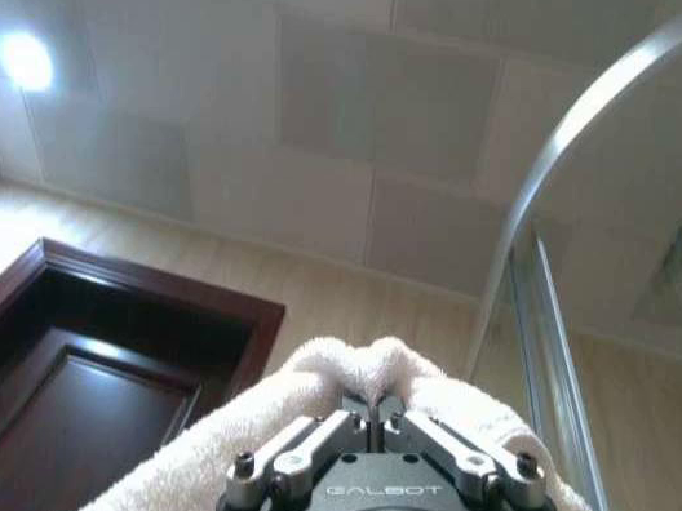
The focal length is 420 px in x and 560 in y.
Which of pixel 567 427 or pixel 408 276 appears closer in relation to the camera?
pixel 567 427

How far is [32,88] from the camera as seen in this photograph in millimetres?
1278

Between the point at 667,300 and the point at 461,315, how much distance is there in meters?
0.526

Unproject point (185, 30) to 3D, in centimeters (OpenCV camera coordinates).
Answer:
(-39.8, -43.5, 109.7)

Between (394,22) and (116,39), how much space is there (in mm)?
750

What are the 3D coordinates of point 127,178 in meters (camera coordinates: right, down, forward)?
(-0.670, -0.180, 1.336)

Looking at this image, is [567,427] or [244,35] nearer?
[567,427]

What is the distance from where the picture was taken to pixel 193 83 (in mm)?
1150

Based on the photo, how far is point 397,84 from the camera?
1031 millimetres

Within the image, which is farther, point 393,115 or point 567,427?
point 393,115

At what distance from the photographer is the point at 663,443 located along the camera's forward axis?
0.983 meters

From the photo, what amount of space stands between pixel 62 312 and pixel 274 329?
2.046ft

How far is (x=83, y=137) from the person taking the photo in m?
1.310

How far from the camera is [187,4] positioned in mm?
1067

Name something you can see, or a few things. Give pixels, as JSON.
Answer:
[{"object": "towel", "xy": [190, 470]}]

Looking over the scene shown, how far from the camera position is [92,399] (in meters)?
1.050

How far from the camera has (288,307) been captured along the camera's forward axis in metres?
1.163

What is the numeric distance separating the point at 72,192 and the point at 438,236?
3.921 feet
